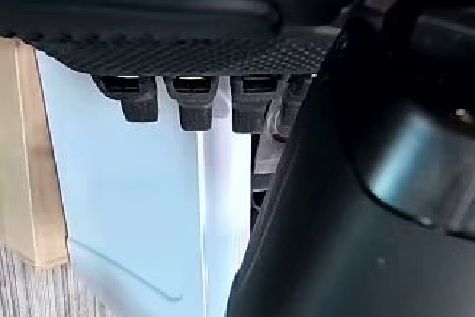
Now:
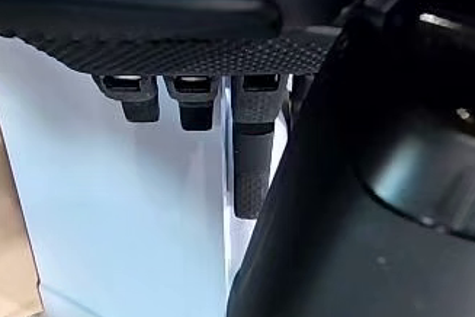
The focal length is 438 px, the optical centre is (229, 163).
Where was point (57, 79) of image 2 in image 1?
hidden
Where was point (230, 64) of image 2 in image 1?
on the gripper
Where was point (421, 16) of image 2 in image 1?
on the gripper
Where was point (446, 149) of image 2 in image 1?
on the gripper
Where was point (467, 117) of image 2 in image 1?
on the gripper
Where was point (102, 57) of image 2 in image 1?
on the gripper
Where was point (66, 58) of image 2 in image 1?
on the gripper
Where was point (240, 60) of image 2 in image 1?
on the gripper
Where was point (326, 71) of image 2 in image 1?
on the gripper
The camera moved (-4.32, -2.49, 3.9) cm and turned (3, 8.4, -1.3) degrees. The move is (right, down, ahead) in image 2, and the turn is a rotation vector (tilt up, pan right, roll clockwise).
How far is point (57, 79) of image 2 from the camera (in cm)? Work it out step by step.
Same point in image 1: hidden, so can't triangulate
Depth by eye ≈ 29.6 cm
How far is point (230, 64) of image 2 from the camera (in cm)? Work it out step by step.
Same point in image 1: it moves with the camera, so can't triangulate
Depth by eye ≈ 8.5 cm
